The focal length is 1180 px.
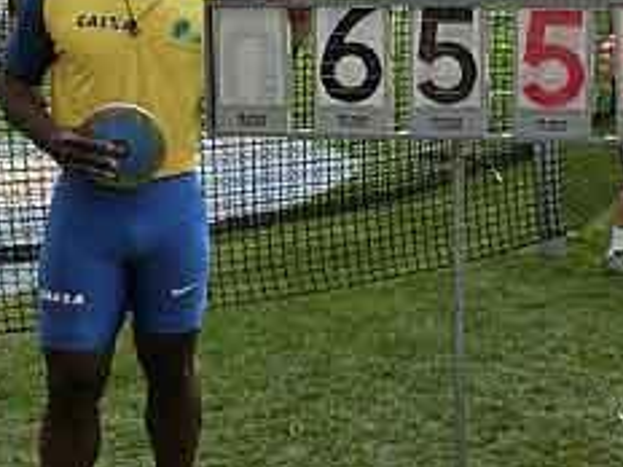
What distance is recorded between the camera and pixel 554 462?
3.76 metres

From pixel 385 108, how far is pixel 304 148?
544 centimetres

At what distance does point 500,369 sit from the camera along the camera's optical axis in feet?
15.3

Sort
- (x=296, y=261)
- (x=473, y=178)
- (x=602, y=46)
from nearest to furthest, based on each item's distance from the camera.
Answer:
(x=602, y=46) → (x=296, y=261) → (x=473, y=178)

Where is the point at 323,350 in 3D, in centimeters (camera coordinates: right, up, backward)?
(6, -48, -492)

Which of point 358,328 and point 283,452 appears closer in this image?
point 283,452

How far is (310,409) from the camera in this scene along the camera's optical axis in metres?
4.28

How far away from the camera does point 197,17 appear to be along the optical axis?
287cm

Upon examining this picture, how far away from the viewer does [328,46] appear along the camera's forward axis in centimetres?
273

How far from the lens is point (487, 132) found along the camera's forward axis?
2.62m

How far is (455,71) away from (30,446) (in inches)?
84.5

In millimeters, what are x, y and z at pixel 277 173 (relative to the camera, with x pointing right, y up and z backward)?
(-212, 397, -7717)

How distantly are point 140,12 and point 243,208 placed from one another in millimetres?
4294

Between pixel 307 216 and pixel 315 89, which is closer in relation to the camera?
pixel 315 89

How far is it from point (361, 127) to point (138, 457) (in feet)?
5.41

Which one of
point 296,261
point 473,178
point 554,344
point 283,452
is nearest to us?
point 283,452

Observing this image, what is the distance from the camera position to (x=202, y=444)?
13.2 feet

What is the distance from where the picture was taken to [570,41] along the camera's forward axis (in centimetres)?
252

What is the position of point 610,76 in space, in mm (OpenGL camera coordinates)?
(686, 359, -2633)

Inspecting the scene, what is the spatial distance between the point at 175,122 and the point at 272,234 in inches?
159

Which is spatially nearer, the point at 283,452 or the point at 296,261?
the point at 283,452

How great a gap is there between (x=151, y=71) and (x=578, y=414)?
7.03 feet

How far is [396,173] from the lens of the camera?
7443 millimetres
